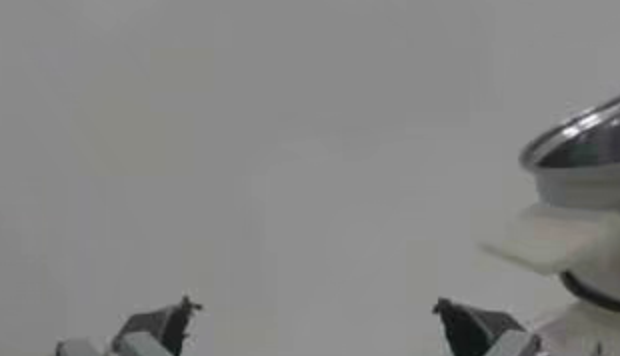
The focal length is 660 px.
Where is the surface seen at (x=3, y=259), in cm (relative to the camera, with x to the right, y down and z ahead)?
(-30.8, 8.1, 64.7)

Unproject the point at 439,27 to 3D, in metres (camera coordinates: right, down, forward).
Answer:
(0.125, -0.148, 0.647)

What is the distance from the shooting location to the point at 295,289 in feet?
2.214

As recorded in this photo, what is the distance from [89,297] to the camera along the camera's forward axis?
660 mm

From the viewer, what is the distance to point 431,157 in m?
0.665

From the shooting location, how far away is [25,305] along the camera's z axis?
2.151ft

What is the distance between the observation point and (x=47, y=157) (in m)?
0.636

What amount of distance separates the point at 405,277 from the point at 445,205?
8.4cm

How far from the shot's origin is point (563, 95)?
2.182 feet

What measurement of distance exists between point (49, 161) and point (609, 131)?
1.625 feet

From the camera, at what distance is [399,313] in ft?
2.257

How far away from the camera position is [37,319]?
2.161 ft

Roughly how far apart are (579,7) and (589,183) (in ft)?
1.362

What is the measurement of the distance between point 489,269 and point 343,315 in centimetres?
15.7

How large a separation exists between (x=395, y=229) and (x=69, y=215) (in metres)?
0.327

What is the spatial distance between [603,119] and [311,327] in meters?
0.360

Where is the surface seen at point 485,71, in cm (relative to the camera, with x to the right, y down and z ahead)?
(17.2, -10.6, 65.6)

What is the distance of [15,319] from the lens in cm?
65.7
